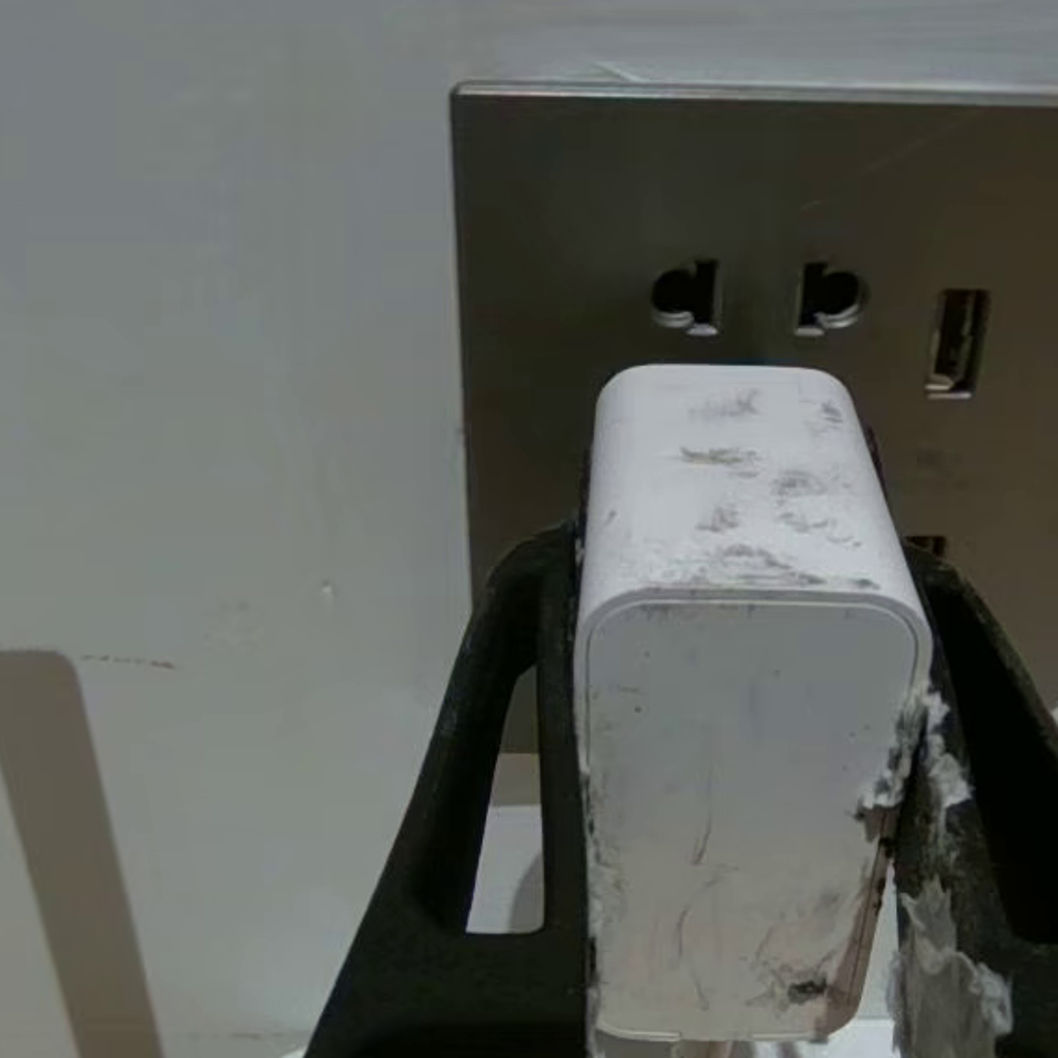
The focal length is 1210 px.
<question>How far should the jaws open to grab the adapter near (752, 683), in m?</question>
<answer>Best guess: 0.025 m.</answer>
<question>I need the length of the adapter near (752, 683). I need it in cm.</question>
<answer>Maybe 6.1 cm.</answer>
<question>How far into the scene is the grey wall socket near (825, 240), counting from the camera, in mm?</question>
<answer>About 129 mm from the camera.</answer>
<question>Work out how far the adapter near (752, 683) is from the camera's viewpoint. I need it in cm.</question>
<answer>About 8.6 cm.</answer>
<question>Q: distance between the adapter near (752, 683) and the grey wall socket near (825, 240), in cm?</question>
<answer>It's about 6.4 cm.</answer>
